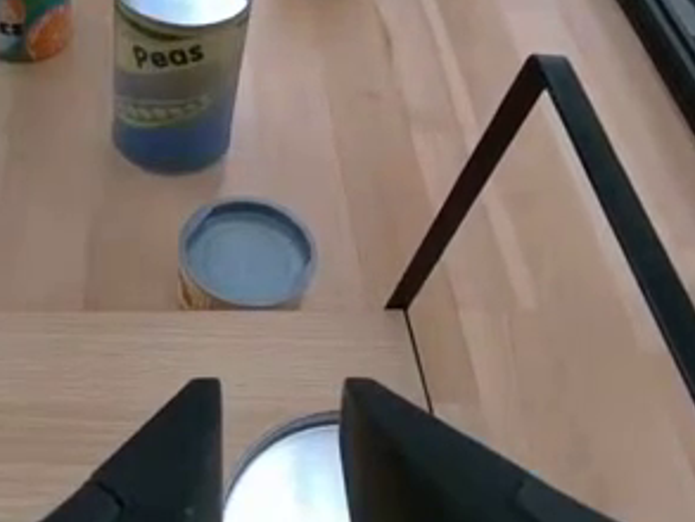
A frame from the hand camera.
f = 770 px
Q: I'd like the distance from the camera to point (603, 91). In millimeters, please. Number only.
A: 548
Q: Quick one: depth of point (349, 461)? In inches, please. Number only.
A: 4.0
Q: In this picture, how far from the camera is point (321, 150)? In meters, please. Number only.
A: 0.453
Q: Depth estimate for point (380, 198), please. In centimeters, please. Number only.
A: 44.0
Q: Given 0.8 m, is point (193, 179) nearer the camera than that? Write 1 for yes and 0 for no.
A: 1
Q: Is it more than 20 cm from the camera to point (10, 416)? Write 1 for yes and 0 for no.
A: 1
